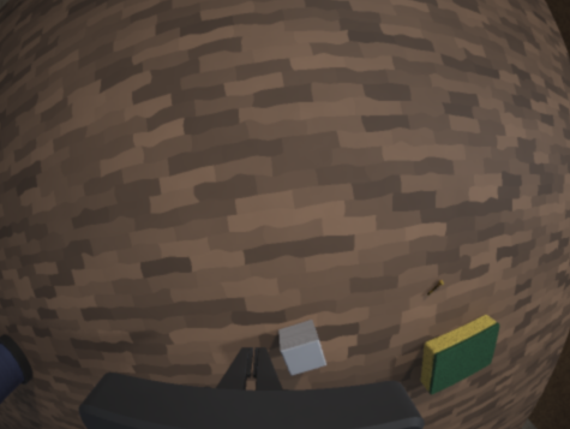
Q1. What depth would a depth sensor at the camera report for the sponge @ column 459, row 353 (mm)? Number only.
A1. 200

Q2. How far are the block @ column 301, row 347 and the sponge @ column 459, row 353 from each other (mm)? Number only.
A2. 180

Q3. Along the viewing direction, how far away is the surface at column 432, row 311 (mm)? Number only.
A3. 223

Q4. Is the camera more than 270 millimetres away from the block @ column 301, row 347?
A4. Nope.

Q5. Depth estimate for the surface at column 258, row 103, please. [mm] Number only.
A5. 194

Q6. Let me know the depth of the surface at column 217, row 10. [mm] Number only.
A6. 182

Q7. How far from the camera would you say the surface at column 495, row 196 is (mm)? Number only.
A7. 215

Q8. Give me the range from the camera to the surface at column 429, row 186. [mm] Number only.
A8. 209

